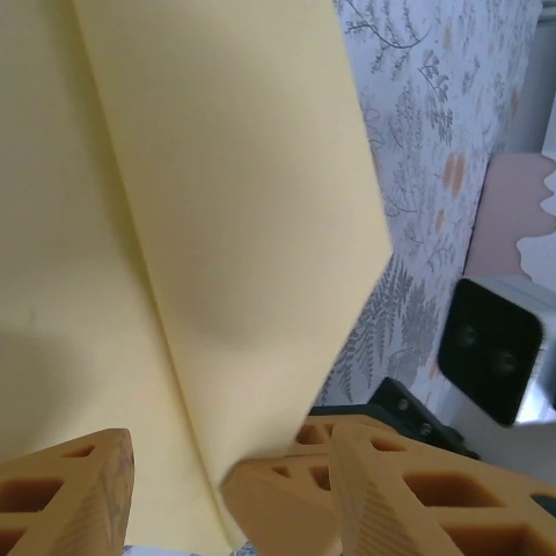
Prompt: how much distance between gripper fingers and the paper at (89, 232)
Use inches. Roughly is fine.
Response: 2 inches.

